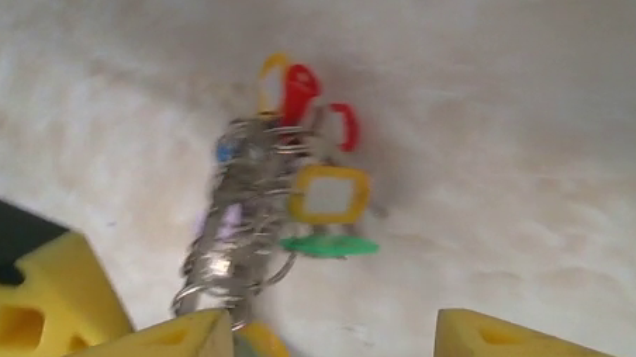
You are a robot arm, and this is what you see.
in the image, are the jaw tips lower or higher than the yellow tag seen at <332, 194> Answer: lower
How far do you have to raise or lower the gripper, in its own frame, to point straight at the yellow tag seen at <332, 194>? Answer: 5.2 centimetres down
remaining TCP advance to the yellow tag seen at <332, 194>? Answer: 12.4 centimetres
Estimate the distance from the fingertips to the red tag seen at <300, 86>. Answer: 18.8 centimetres
